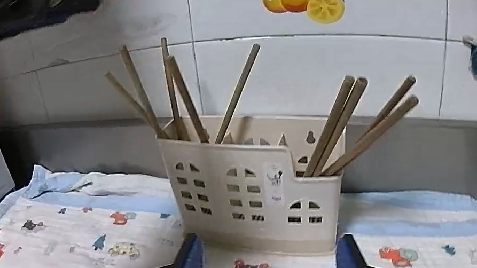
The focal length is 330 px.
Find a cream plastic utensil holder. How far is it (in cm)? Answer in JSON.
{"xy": [242, 192], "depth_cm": 33.5}
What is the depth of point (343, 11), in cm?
36.1
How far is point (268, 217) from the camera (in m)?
0.345
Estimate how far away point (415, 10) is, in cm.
34.1
